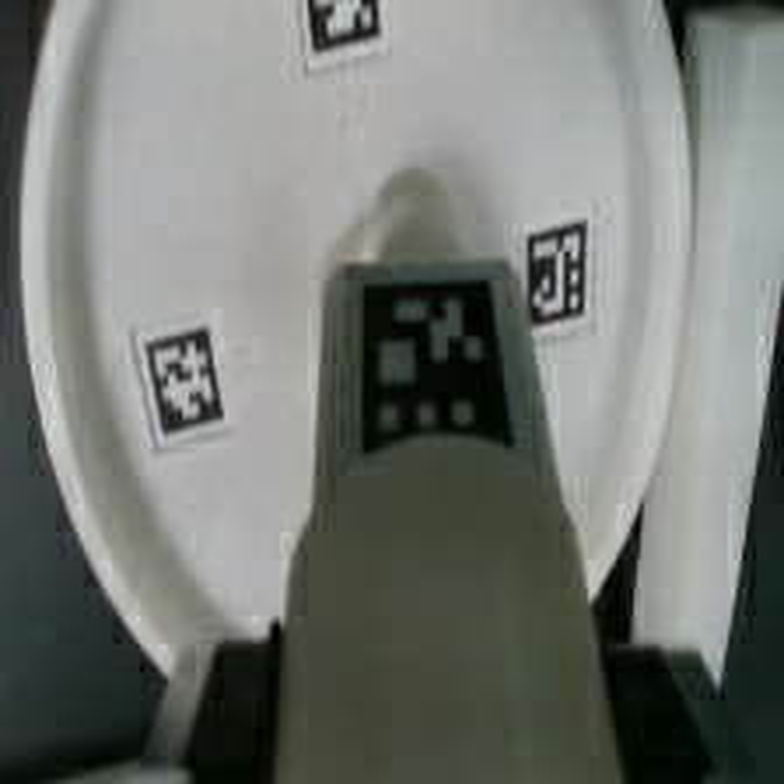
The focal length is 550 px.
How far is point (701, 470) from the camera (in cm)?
19.1
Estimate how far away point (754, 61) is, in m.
0.15
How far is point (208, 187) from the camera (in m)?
0.16
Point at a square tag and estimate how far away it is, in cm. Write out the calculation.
Location: (180, 362)
Edge pixels: (143, 389), (222, 373)
Size in pixels = sqrt((222 - 143)^2 + (389 - 373)^2) = 81 px
Real size ≈ 2.5 cm
Distance from the camera = focal length * real size / size in pixels = 550 * 2.5 / 81 = 17.0 cm
